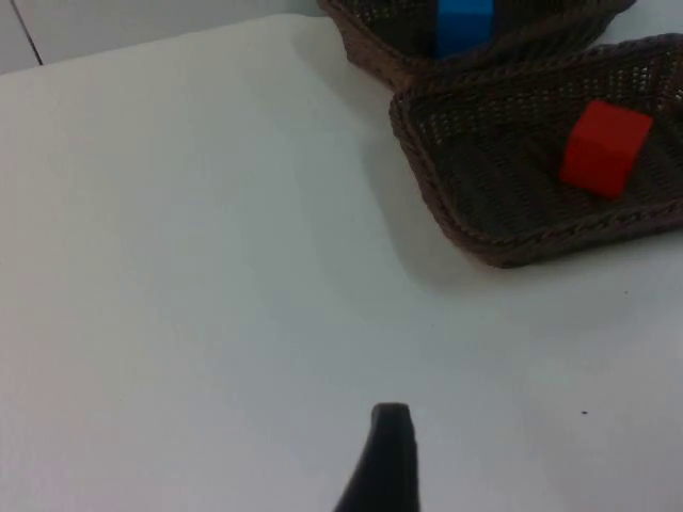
Q1. Which one is more distant from the lens: the spot at pixel 61,347 or the spot at pixel 423,64? Tell me briefly.
A1. That would be the spot at pixel 423,64.

Q2. How far is the red cube at 605,147 from where the picture was taken? Tell me briefly.
A2. The camera is 0.494 m from the red cube at 605,147.

Q3. Please report the distance between the lens and the spot at pixel 307,19. Tell me briefly.
A3. About 0.737 m from the camera.

Q4. Tell me how far it is between the red cube at 605,147 and the spot at pixel 61,347. Tell me briefly.
A4. It comes to 0.426 m.

Q5. Taking depth into account, what's the distance between the spot at pixel 123,472 and the spot at pixel 318,270? Tell me briefly.
A5. roughly 0.198 m

Q6. Looking at this photo, is the spot at pixel 318,270 or the spot at pixel 123,472 farther from where the picture was taken? Tell me briefly.
A6. My answer is the spot at pixel 318,270.

Q7. distance camera the spot at pixel 372,38
Tell me briefly.
A7. 0.575 m, roughly.

Q8. Give me the depth of the spot at pixel 462,192. Tell me briefly.
A8. Around 0.536 m.

